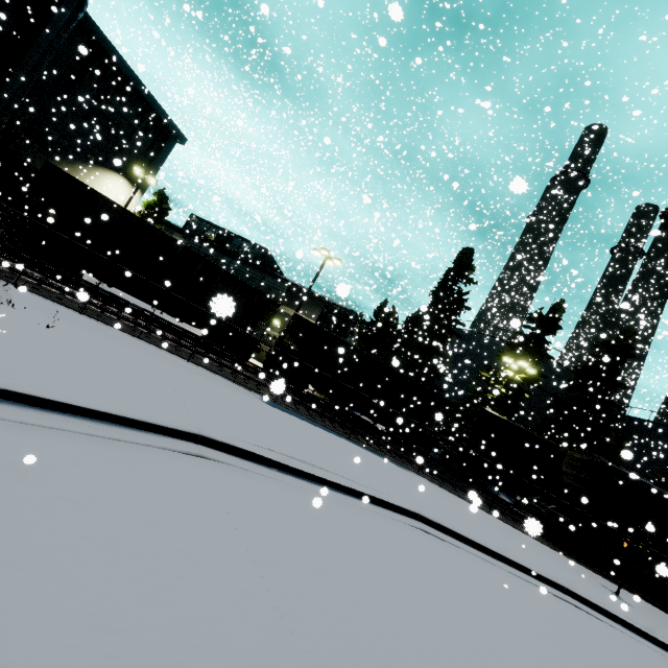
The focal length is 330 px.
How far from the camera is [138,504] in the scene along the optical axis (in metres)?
4.07

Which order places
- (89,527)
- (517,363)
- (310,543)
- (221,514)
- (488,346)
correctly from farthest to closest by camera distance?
(488,346) → (517,363) → (310,543) → (221,514) → (89,527)

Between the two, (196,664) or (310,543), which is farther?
(310,543)

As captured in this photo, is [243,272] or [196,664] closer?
[196,664]

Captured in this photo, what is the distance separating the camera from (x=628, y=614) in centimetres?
1094

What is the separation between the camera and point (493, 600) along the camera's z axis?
698 centimetres

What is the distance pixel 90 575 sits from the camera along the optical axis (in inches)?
114

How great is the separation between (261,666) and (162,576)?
4.03 ft

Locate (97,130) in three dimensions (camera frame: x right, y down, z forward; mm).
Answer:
(-19410, -16667, 27422)

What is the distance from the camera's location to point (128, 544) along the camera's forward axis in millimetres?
3430

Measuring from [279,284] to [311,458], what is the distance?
24.0 meters

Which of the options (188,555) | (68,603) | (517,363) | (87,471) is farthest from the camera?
(517,363)

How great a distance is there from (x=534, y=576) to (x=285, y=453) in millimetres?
8577

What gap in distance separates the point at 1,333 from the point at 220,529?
5.53 meters

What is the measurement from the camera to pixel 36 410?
15.4 feet

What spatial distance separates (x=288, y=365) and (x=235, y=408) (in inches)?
427

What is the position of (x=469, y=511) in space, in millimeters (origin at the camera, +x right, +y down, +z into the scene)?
(5432, 7151, 13422)

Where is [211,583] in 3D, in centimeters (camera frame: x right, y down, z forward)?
(-129, 263, 351)

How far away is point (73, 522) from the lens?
10.9 feet

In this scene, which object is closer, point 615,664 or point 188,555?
point 188,555

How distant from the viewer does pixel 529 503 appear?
68.4 feet

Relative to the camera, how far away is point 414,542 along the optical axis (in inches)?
308

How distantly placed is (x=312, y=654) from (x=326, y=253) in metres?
23.2
